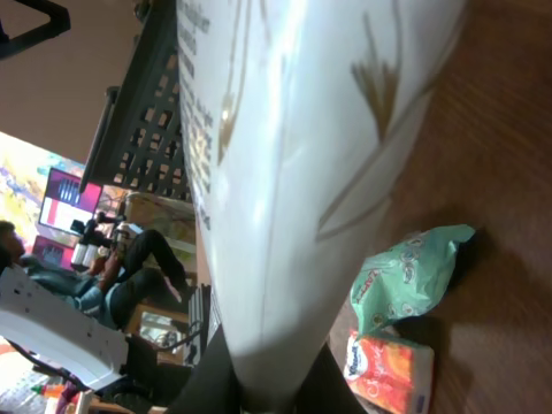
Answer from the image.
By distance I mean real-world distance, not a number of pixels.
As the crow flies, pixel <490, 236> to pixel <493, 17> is 21.6 centimeters.
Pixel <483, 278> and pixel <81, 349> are 44.1 centimeters apart.
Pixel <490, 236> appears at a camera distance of 28.5 centimeters.
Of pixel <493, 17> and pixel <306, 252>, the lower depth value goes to pixel <306, 252>.
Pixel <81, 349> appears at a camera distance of 44.4 centimeters.
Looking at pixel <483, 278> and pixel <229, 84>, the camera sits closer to pixel <229, 84>.
